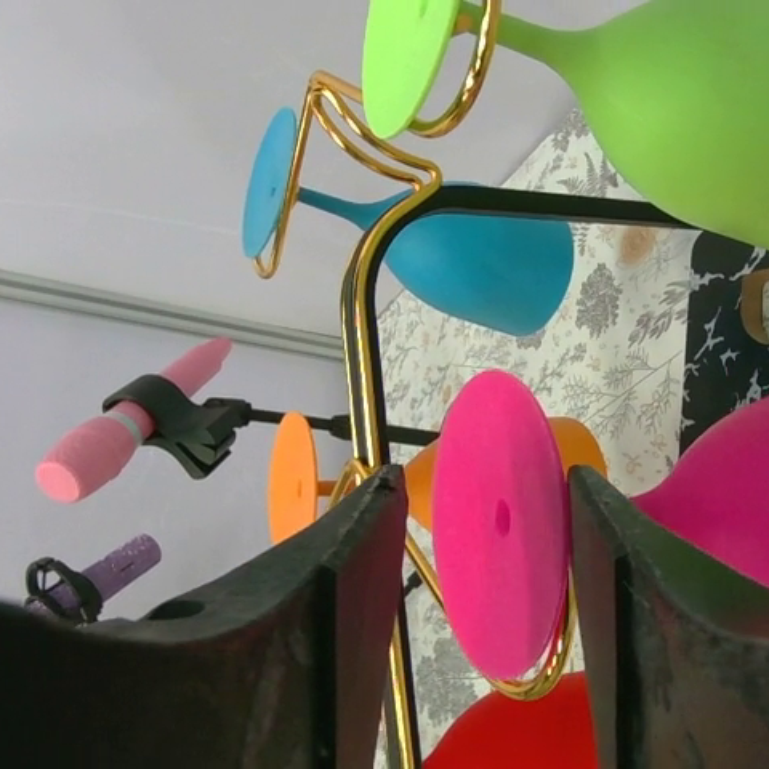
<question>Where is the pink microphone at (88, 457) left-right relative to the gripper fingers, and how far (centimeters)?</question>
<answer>Around 27.5 centimeters to the left.</answer>
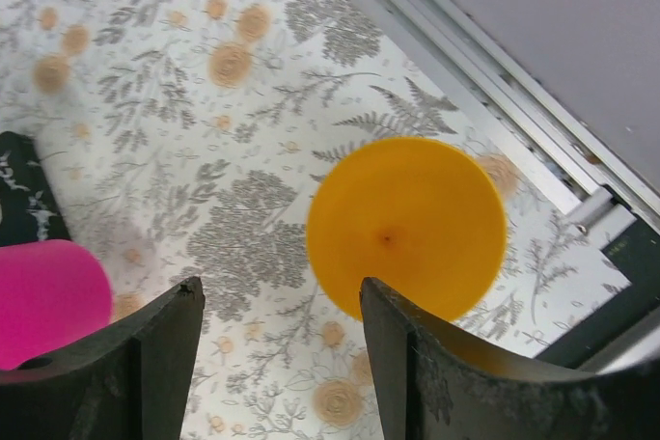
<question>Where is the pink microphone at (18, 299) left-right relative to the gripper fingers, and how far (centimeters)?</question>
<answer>Around 14.4 centimeters to the left.</answer>
